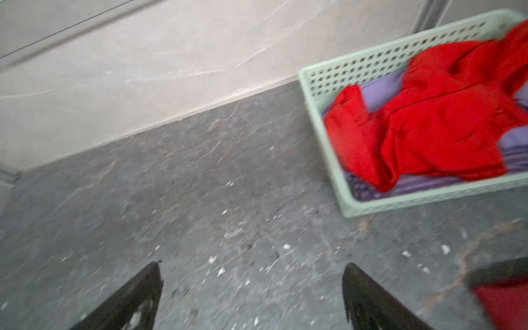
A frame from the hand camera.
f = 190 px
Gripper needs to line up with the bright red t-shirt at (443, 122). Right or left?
Right.
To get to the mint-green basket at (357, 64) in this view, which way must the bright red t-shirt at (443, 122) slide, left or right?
Left.
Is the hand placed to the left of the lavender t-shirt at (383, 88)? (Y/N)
Y.
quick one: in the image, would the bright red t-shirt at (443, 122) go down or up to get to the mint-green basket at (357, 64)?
Up.
